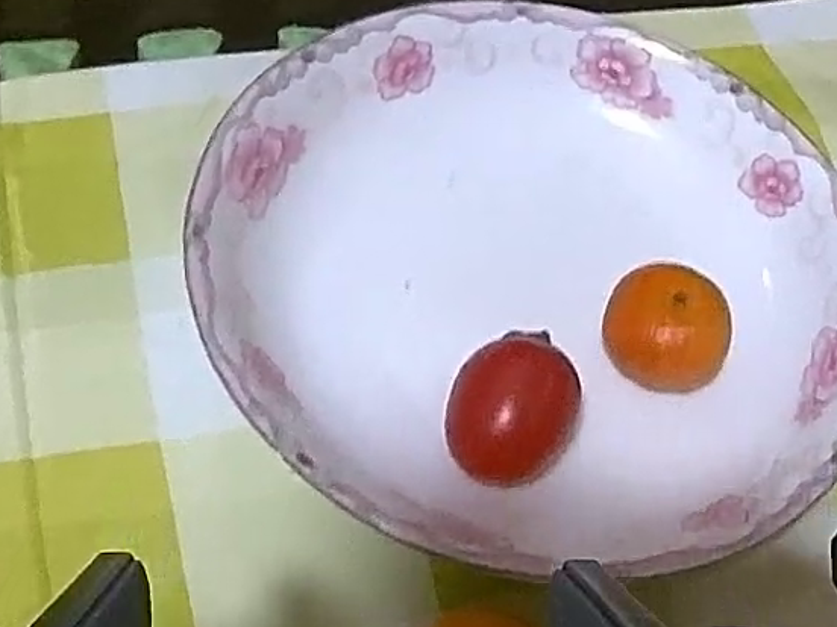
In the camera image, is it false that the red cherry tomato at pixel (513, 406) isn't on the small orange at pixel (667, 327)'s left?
yes
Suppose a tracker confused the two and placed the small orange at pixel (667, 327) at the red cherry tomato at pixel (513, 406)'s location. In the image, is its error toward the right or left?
left
